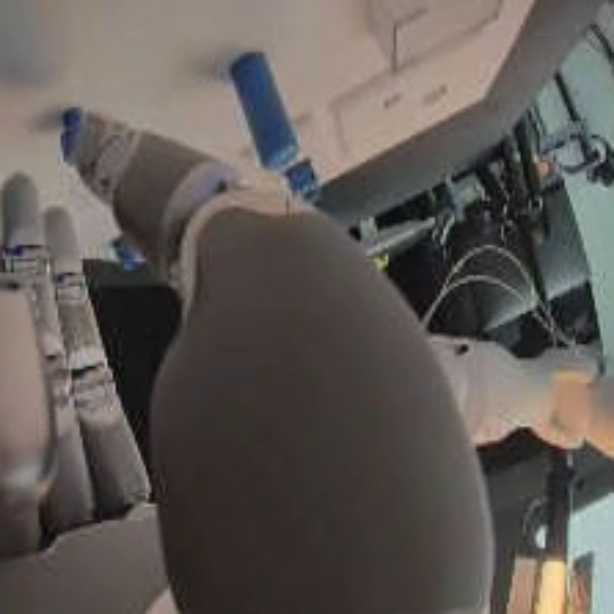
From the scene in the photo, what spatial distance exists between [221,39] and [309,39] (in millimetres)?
49

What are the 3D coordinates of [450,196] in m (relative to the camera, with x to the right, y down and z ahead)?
(0.601, -0.343, 1.506)

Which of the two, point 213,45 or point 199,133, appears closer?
point 213,45

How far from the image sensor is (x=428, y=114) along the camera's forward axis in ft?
1.08

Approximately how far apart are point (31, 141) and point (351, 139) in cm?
24.2

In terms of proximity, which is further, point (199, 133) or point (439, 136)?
point (439, 136)

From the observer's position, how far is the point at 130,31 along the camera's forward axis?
10.3 centimetres

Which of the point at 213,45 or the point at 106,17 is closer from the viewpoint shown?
the point at 106,17

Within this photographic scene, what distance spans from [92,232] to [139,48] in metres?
0.16

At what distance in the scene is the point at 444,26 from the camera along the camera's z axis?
0.17 m

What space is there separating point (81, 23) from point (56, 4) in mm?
12

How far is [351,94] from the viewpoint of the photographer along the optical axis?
231 millimetres

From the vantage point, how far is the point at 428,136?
0.41 m

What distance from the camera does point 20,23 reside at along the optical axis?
2.81 inches

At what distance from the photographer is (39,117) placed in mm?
107

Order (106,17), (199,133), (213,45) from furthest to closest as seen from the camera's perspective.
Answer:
1. (199,133)
2. (213,45)
3. (106,17)

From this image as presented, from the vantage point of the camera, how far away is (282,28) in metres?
0.15

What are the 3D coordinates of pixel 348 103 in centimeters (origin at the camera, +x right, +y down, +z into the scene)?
(3.2, -10.4, 23.5)

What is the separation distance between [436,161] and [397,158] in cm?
14.6

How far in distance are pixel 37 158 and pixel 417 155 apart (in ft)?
1.47

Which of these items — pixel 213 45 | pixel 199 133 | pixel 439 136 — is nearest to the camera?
pixel 213 45

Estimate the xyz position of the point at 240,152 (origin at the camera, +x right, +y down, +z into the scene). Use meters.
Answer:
(-0.040, -0.082, 0.236)

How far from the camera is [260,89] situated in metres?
0.14
